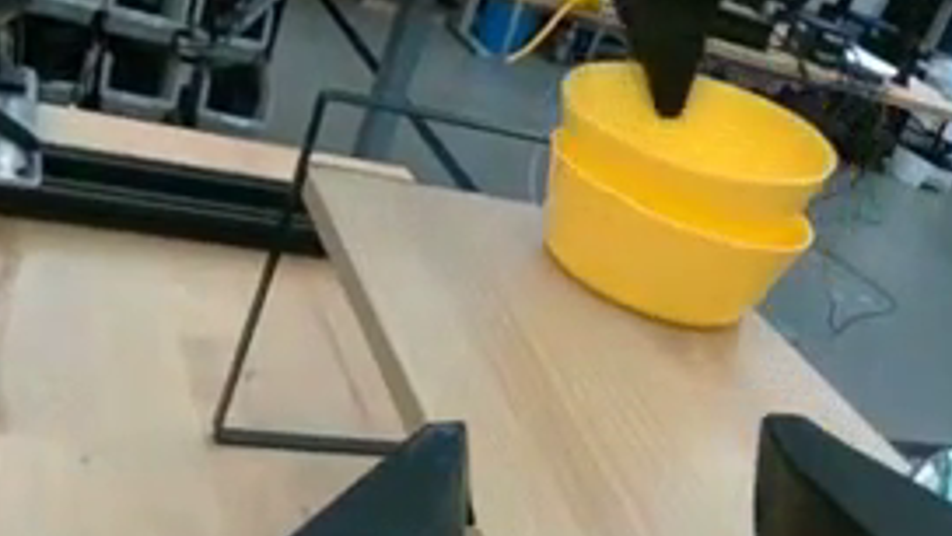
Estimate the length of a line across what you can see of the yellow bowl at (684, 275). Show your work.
Real size ≈ 9.9 cm
Edges: (546, 205), (775, 282)
Size in pixels = √((775 - 546)² + (282 - 205)²) = 242 px
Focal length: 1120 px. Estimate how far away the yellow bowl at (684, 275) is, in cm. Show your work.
Distance from the camera = focal length × real size / size in pixels = 1120 × 9.9 / 242 = 45.8 cm
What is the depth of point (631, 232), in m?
0.440
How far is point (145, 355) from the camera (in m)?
0.578
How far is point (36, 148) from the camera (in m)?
0.681
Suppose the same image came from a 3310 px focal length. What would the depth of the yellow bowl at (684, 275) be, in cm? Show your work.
Distance from the camera = focal length × real size / size in pixels = 3310 × 9.9 / 242 = 135.4 cm
